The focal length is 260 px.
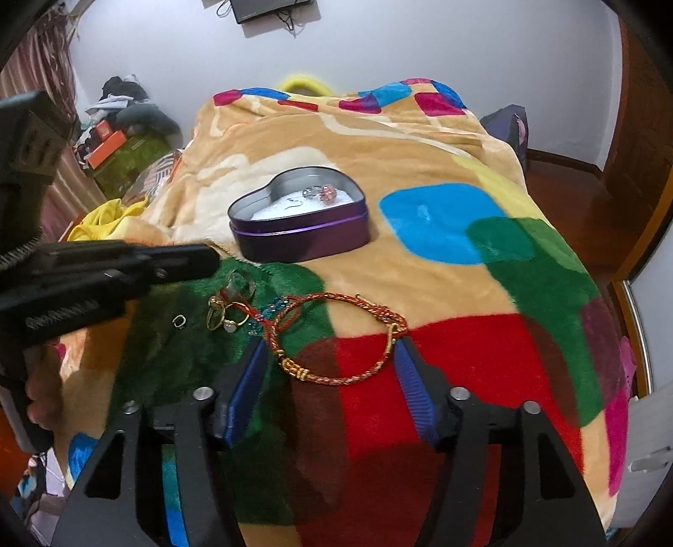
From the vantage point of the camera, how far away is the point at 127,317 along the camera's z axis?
15.2cm

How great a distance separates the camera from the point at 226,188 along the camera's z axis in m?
0.282

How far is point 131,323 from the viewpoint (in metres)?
0.151

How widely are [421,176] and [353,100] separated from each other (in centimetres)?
56.8

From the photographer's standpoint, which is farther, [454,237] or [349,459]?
[454,237]

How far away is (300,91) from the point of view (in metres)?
1.136

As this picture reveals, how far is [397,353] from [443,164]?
0.209 meters

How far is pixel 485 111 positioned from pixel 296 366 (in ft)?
5.220

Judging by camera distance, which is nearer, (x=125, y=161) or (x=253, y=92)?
(x=253, y=92)

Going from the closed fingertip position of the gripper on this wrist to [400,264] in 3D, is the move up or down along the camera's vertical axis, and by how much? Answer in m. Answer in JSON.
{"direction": "up", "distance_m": 0.045}

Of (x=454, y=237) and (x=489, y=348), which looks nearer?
(x=489, y=348)

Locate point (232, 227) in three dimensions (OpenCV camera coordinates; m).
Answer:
(-0.069, -0.036, 0.175)

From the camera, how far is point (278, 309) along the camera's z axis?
15.2cm

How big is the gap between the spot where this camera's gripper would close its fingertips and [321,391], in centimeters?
2.2

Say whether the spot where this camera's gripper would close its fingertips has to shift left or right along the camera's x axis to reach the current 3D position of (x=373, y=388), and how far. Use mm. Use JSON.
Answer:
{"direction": "right", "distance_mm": 20}

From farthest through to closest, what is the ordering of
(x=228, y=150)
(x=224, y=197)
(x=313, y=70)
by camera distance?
(x=313, y=70), (x=228, y=150), (x=224, y=197)

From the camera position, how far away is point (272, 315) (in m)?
0.149

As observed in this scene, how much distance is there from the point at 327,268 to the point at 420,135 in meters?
0.339

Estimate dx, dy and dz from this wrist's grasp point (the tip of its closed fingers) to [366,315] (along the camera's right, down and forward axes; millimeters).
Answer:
(19, -17, 6)

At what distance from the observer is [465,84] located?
933mm

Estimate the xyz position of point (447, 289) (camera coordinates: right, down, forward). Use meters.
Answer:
(0.067, 0.006, 0.134)

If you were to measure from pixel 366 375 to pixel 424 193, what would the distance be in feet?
0.539

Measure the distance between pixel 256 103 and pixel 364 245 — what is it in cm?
59.3

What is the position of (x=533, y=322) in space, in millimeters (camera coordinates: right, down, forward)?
(115, 25, 111)

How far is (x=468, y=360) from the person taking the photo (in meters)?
0.105

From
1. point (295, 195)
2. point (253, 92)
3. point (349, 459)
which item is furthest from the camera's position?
point (253, 92)

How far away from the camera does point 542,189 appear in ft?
3.245
